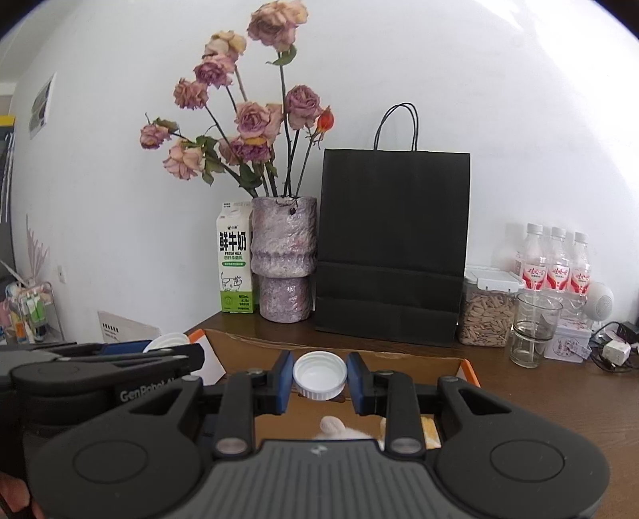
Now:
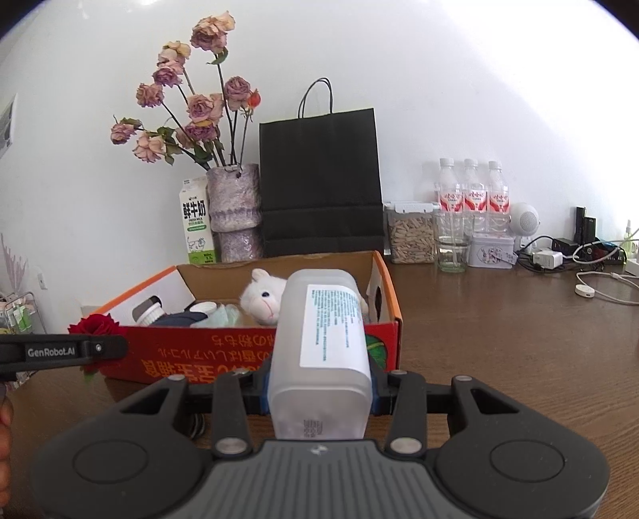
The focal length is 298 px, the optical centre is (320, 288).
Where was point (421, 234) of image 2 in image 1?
[498, 315]
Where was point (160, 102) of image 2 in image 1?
[202, 104]
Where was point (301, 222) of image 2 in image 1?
[363, 281]
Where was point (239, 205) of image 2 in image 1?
[288, 248]
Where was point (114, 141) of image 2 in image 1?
[144, 145]
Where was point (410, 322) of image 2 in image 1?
hidden
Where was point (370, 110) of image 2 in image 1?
[466, 155]
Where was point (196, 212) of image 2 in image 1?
[235, 244]
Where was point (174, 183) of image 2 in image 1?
[212, 206]
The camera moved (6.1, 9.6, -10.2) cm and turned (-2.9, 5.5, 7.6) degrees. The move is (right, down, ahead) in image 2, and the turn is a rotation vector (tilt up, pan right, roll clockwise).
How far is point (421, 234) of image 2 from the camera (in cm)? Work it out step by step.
Same point in image 1: (498, 315)
Lens distortion: too large to triangulate
Depth ~ 58.0 cm
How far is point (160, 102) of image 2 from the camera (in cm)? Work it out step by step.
Same point in image 1: (202, 104)
Lens distortion: too large to triangulate
Depth ~ 50.9 cm
